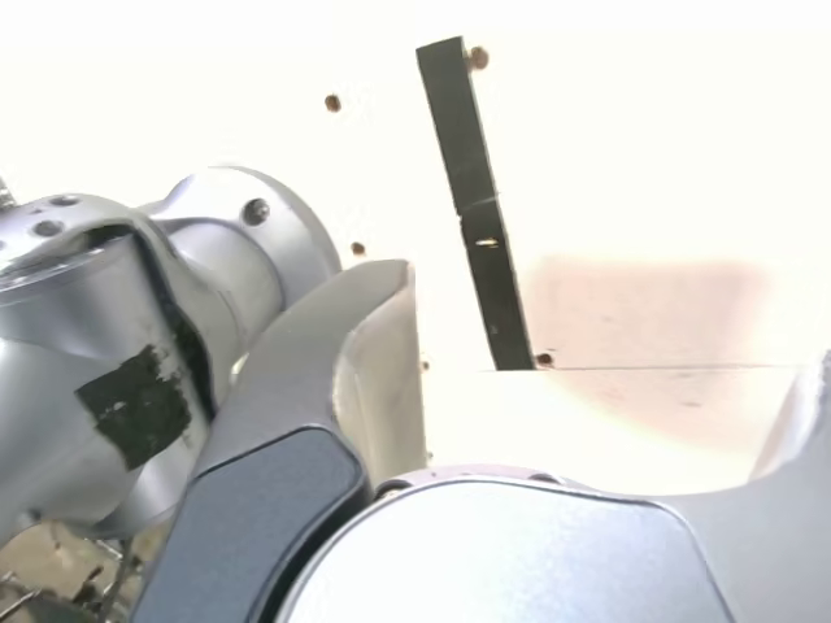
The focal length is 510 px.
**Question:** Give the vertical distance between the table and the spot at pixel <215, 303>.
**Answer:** approx. 63 millimeters

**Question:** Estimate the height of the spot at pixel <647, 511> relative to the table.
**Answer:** approx. 163 millimeters

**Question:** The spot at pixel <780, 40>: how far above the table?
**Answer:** approx. 0 millimeters

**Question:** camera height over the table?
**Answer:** approx. 204 millimeters

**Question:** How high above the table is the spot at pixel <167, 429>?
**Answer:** approx. 105 millimeters

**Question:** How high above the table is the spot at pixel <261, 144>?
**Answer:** approx. 0 millimeters

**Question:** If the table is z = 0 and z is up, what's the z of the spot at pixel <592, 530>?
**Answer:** approx. 166 millimeters

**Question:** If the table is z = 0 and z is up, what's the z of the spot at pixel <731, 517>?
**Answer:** approx. 160 millimeters

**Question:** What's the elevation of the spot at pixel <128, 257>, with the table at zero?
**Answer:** approx. 90 millimeters

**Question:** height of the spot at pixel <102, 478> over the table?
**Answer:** approx. 128 millimeters

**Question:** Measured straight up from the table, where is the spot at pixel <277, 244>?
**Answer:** approx. 17 millimeters

